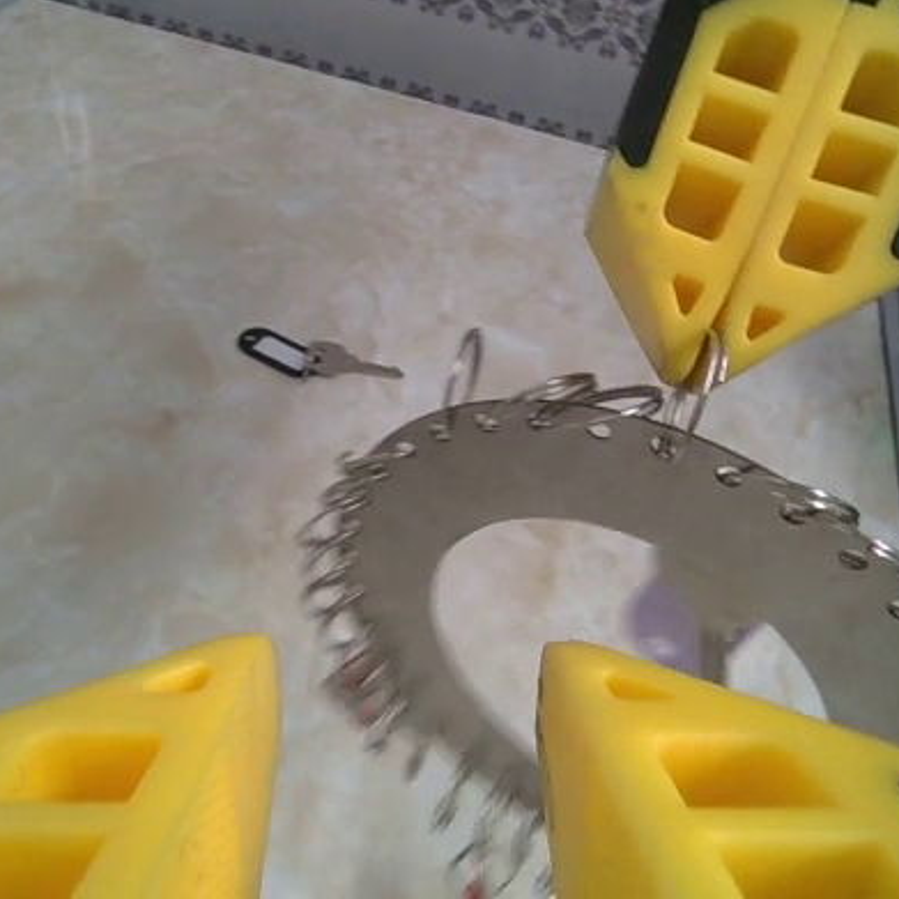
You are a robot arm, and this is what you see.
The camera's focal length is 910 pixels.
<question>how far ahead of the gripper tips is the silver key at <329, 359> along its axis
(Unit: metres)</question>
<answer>Approximately 0.364 metres.</answer>
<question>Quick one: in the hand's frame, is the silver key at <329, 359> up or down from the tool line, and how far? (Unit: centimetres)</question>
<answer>Down by 14.3 centimetres.</answer>
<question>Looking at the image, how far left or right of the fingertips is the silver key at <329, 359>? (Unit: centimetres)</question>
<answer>Left by 4.3 centimetres.</answer>
